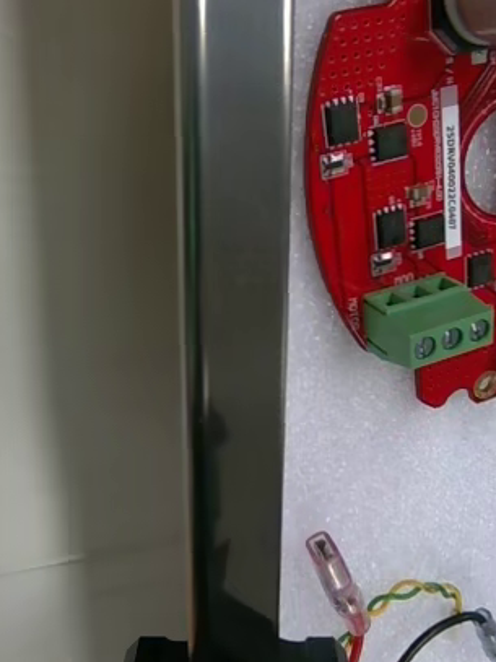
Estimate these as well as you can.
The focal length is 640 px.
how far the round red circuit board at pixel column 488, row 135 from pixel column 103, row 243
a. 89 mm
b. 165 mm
a.
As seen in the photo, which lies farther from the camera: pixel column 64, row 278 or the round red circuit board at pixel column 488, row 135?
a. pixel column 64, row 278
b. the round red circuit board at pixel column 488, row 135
b.
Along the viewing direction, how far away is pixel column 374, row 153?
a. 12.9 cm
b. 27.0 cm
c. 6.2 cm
a.
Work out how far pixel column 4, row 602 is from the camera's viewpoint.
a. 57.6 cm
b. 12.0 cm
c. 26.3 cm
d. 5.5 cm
b.
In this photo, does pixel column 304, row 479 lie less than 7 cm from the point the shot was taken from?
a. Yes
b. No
b.
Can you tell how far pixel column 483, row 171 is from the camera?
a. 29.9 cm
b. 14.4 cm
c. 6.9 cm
b.
